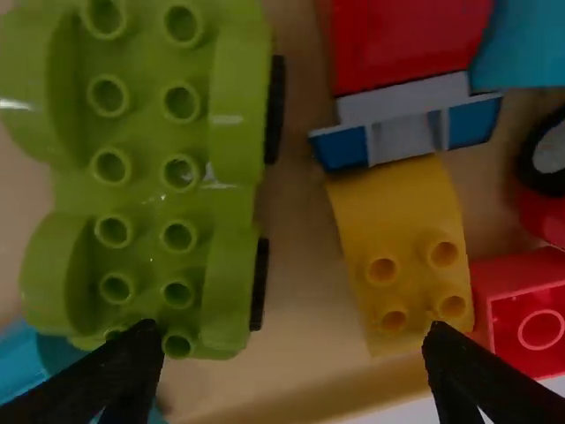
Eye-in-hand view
### How far do I need to slide sideways to line up with the yellow curved block at (397, 212)?
1.1 inches to the right

### Can you confirm the jaws are lined up with the blue block at (473, 119) to within 2 inches?
No

### Relative to the TCP, is the red block at (387, 41) off to the right?
Yes

### The yellow curved block at (397, 212): how far above or below the gripper axis, as the wrist camera sees it?
1.4 inches up

### How far past the fingertips, in the pointing direction, is the red block at (387, 41)?
Approx. 0.6 inches

### What is the projected distance from the fingertips to the yellow curved block at (397, 212) along the approach direction?
Approx. 0.4 inches

